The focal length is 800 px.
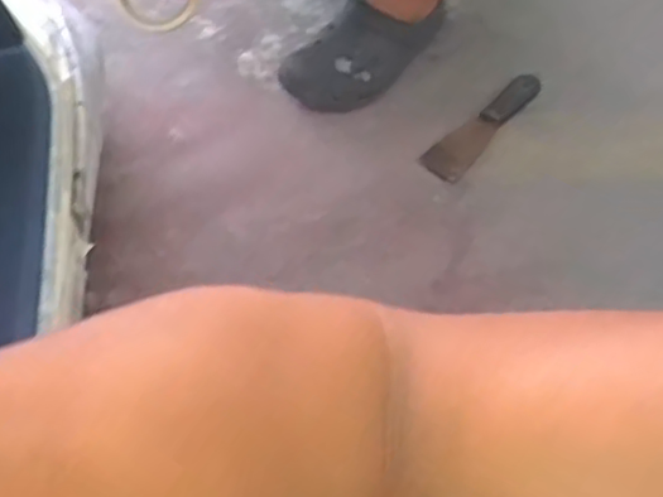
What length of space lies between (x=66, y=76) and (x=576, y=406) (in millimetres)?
648

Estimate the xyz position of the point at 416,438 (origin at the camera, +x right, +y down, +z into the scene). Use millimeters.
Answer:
(27, 60, 256)

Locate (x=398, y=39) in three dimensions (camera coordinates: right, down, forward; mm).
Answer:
(88, -274, 1053)

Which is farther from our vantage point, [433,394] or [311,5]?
[311,5]

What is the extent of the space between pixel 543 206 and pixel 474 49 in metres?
0.32

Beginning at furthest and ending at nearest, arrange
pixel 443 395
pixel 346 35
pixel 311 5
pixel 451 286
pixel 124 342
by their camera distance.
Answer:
pixel 311 5, pixel 346 35, pixel 451 286, pixel 443 395, pixel 124 342

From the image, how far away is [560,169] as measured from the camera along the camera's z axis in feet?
3.17

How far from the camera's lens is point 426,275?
2.881 feet

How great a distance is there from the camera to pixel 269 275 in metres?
0.89

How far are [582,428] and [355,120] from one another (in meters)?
0.80

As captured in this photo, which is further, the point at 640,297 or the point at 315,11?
the point at 315,11

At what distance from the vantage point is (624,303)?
906mm

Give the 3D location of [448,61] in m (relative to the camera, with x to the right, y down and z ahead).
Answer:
(0.157, -0.251, 1.079)

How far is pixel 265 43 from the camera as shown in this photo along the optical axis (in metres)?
1.11

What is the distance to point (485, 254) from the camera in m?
0.90

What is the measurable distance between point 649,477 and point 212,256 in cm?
69.8

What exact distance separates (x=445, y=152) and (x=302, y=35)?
0.29 m

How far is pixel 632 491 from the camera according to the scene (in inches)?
8.78

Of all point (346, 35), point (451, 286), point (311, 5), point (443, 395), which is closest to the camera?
point (443, 395)

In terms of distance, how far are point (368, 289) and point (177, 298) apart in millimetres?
642

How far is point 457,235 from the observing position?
90.6cm

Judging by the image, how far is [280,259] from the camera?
870 millimetres

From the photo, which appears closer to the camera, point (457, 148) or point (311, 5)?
point (457, 148)
